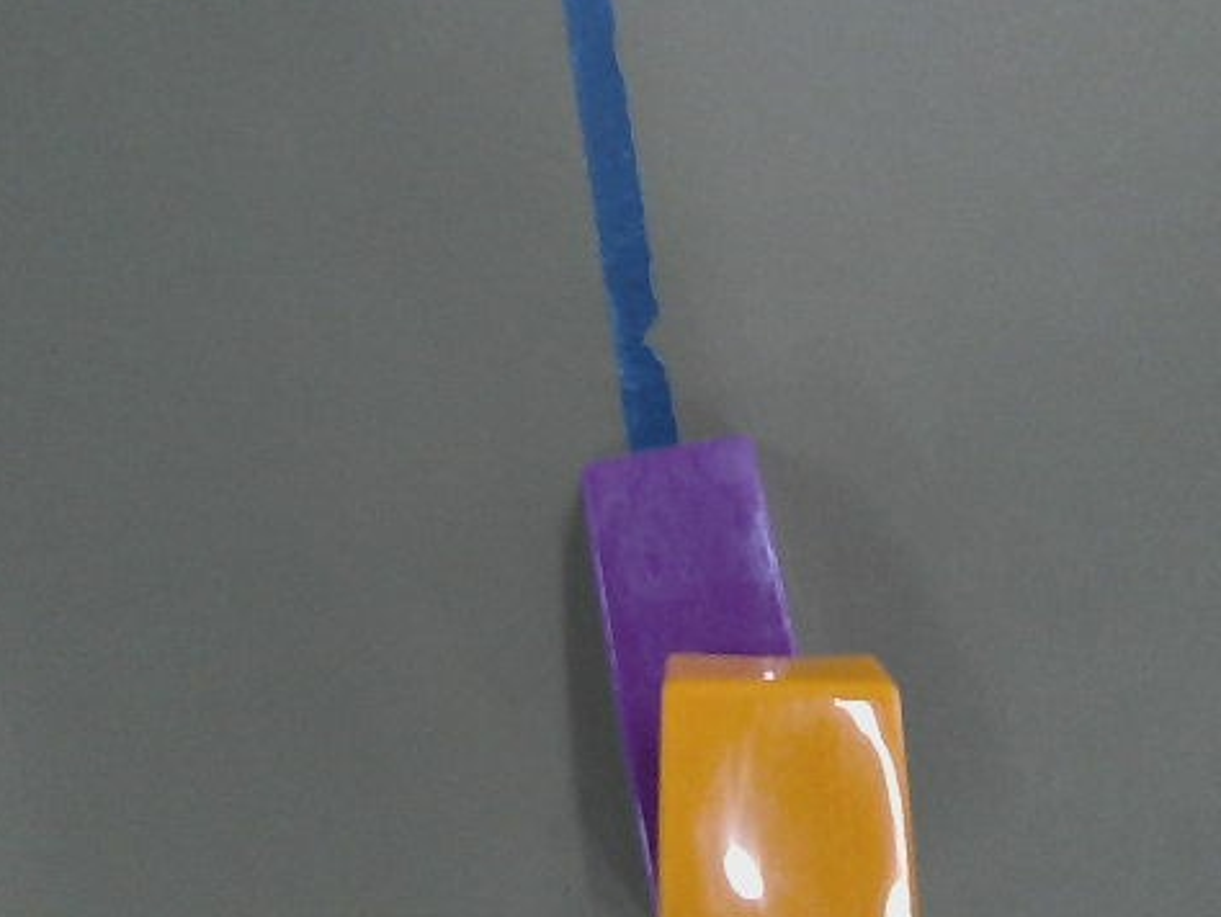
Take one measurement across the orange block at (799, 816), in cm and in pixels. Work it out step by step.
Actual size ≈ 3.2 cm
Endpoints: (660, 816), (908, 816)
Apparent size = 908 − 660 = 248 px
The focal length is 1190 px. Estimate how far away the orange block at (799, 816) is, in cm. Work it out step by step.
Distance = focal length × actual size ÷ apparent size = 1190 × 3.2 ÷ 248 = 15.4 cm
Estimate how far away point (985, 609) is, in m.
0.230
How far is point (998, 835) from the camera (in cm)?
22.7
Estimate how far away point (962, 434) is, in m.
0.232
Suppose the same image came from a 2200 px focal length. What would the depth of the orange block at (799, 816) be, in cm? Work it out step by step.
Distance = focal length × actual size ÷ apparent size = 2200 × 3.2 ÷ 248 = 28.4 cm
